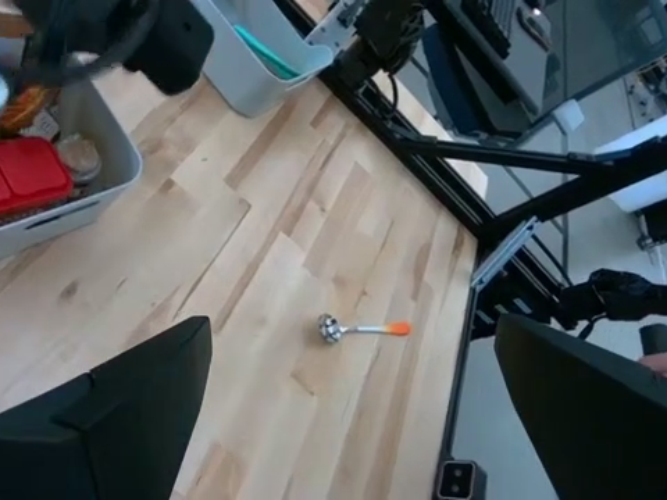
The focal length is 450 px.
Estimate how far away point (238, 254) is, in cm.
48.0
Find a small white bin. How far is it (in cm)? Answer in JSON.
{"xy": [250, 88], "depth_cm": 51.3}
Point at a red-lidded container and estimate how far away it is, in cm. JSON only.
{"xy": [7, 178], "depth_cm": 28.8}
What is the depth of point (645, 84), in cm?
449.6
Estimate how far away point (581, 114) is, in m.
1.674
